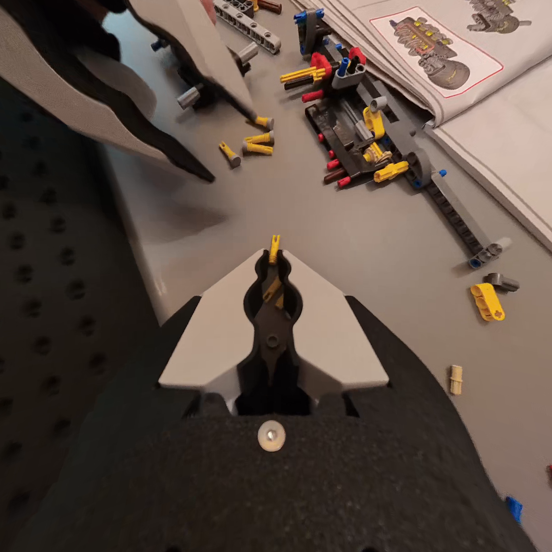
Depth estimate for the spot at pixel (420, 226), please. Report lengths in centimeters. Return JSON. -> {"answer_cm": 16.0}
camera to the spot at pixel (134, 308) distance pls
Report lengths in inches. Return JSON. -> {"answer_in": 5.2}
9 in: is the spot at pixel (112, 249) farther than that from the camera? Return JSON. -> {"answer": false}
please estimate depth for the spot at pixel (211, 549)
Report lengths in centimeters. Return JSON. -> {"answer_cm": 3.6}
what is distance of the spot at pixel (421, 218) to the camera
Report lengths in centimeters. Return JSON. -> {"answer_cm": 16.1}
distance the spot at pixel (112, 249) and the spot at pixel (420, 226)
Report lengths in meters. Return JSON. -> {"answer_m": 0.199}
